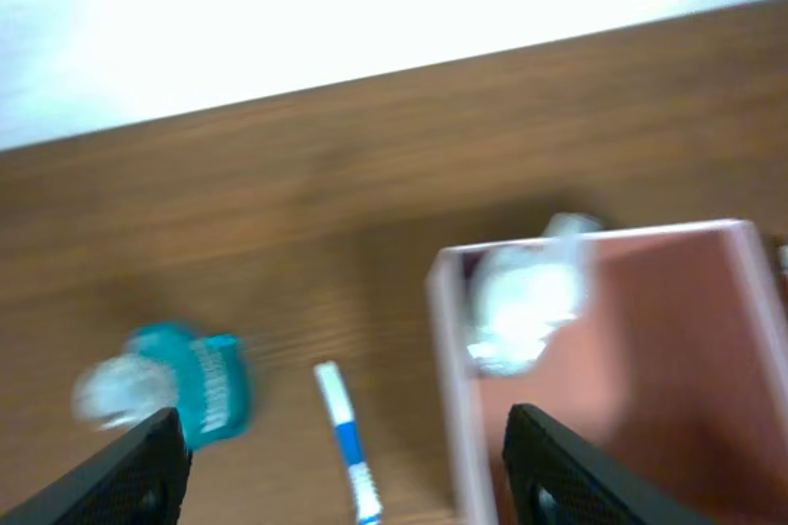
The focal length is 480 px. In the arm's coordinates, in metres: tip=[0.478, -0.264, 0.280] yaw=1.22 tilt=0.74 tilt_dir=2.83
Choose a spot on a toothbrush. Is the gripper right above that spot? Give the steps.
Toothbrush: pixel (326, 371)
Spot straight below the gripper: (361, 407)
Gap right in the picture ≈ -0.028 m
Gap up in the picture ≈ 0.028 m
Picture right, in the arm's axes = (cos(yaw), sin(yaw)) = (cos(1.22), sin(1.22)) = (0.344, 0.939)
Picture up, in the arm's axes = (-sin(yaw), cos(yaw)) = (-0.939, 0.344)
Move = gap right * picture right + gap up * picture up = -0.028 * (0.344, 0.939) + 0.028 * (-0.939, 0.344) = (-0.036, -0.017) m
Goal = tip + move = (0.478, -0.264) + (-0.036, -0.017) = (0.442, -0.281) m
Length of the move = sqrt((-0.036)^2 + (-0.017)^2) = 0.040 m
Lined up (within 0.02 m)? 0.040 >= 0.02, so no
